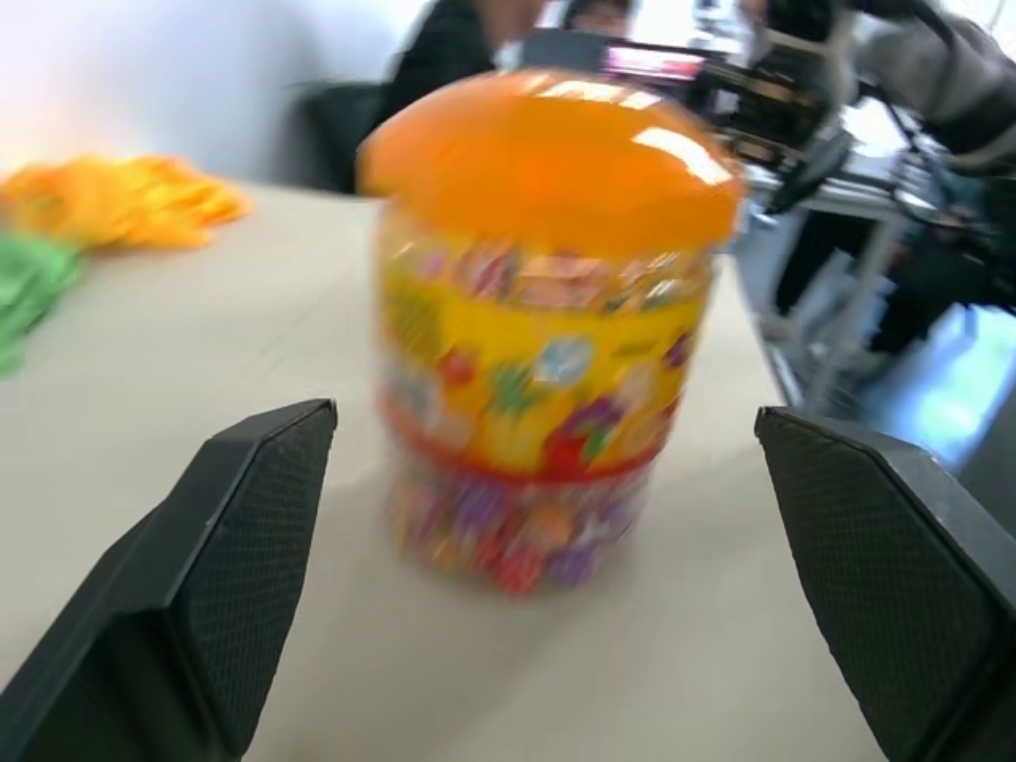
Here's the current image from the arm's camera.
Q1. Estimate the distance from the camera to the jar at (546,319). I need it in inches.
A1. About 8.0in

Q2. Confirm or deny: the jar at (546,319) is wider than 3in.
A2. Yep

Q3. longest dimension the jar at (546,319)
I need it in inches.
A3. About 8.4in

